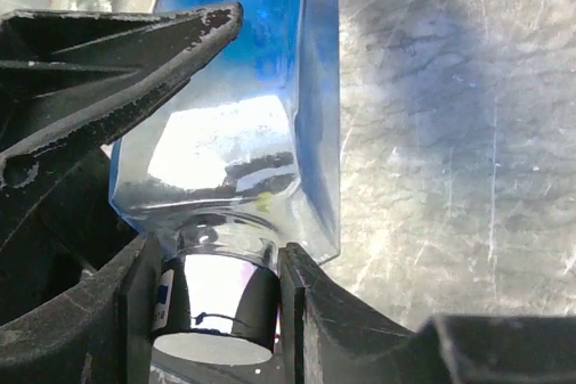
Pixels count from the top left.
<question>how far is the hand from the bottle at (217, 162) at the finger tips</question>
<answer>Around 34 mm.</answer>
